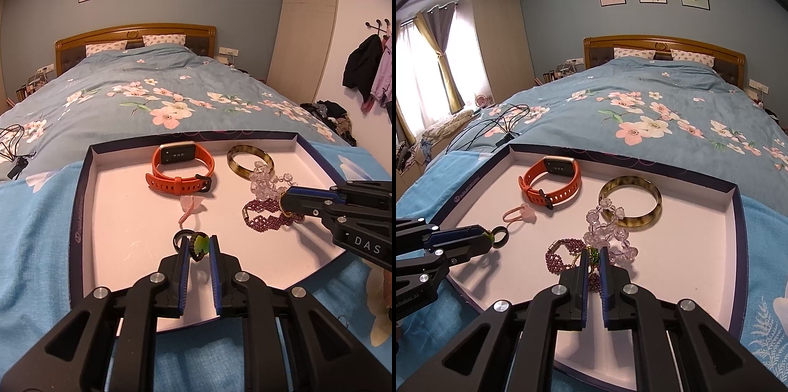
### How far back from the lens is point (x=742, y=220)? Tell me briefly.
Point (x=742, y=220) sits about 11.6 cm away.

### Is point (x=561, y=207) more distant from the camera than 7.7 cm?
yes

### Check whether point (x=608, y=196) lies at a greater depth than point (x=684, y=137).
no

